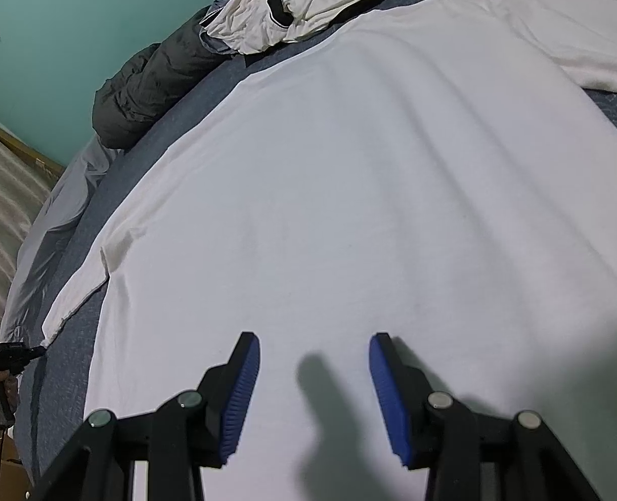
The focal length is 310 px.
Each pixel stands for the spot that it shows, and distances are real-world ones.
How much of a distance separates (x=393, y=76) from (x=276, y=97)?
5.78 inches

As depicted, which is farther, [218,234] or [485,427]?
[218,234]

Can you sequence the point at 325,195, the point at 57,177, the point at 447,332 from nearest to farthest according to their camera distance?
1. the point at 447,332
2. the point at 325,195
3. the point at 57,177

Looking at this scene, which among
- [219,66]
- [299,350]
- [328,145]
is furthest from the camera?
[219,66]

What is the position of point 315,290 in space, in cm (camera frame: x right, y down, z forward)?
(0.3, 1.9, 14.5)

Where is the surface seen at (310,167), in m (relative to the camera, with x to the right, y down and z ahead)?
(0.001, -0.053, 0.194)

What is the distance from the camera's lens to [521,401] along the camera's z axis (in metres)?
0.072

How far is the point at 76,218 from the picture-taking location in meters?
0.888

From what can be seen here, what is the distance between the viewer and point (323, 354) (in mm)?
126

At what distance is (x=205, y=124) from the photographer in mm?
404

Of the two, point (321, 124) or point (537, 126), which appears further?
point (321, 124)

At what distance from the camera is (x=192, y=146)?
38.1cm

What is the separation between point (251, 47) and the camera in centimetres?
47.7

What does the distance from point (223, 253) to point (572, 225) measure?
19.8 centimetres

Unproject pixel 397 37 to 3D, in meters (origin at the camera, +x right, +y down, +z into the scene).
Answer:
(0.079, -0.194, 0.225)

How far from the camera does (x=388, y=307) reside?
119mm

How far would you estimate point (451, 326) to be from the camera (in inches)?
3.94

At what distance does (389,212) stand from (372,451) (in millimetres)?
103

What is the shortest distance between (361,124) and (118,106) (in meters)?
0.942

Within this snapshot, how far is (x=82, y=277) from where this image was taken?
0.432 m

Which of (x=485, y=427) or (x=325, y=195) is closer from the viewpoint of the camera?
(x=485, y=427)

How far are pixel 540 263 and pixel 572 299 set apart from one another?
0.061 feet

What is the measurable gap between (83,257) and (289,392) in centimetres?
66.6
